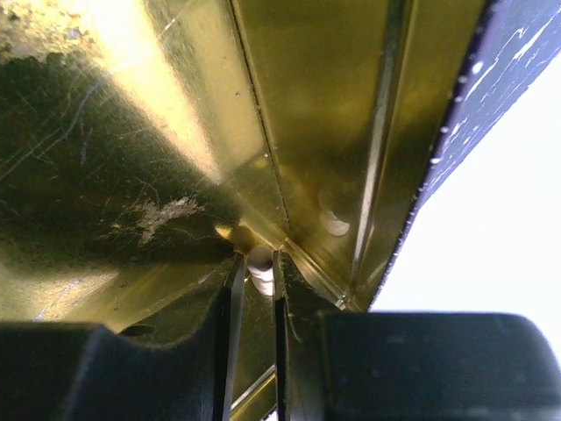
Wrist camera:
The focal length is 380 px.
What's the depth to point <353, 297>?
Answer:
Seen from the camera, point <353, 297> lies at a depth of 14.5 cm.
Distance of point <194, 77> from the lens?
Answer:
From where the picture was taken, point <194, 77> is about 7.7 cm away.
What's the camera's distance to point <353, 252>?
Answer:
The camera depth at point <353, 252> is 11.9 cm.
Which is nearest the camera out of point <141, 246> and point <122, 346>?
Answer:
Between point <141, 246> and point <122, 346>, the one more in the foreground is point <122, 346>.
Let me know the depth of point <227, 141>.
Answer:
Seen from the camera, point <227, 141> lies at a depth of 9.8 cm.
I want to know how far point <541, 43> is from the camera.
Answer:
Seen from the camera, point <541, 43> lies at a depth of 27.6 cm.
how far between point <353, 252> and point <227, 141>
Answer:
A straight line from point <353, 252> to point <227, 141> would be 5.2 cm long.
